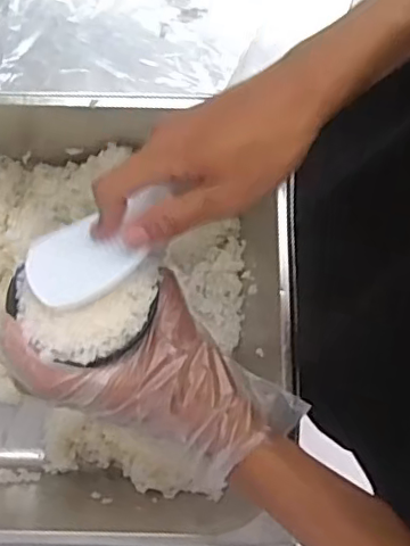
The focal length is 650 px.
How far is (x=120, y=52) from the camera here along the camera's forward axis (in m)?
0.626

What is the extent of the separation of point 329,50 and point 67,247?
193 mm

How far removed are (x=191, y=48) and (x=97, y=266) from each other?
336mm

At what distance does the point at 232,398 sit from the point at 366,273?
16.5cm

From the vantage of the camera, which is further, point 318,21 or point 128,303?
point 318,21

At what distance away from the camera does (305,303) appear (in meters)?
0.510

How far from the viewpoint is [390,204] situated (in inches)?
19.52

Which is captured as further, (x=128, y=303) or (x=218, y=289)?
(x=218, y=289)

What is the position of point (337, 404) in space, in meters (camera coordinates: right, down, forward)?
(0.092, 0.092, 0.494)

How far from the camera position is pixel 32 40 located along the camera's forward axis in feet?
2.024

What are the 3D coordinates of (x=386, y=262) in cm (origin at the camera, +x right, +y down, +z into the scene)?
(13.2, -1.0, 50.2)

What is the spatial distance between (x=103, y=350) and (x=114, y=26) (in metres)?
0.392

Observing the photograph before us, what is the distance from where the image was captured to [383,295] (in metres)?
0.502

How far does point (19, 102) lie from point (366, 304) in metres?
0.299

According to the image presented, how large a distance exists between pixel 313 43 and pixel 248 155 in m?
0.076

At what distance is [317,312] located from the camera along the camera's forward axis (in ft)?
1.667

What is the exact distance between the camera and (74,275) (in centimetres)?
38.3

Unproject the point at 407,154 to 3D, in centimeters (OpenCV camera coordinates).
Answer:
(14.3, -8.7, 48.1)

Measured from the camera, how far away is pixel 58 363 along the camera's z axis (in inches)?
14.36

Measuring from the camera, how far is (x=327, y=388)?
497 mm
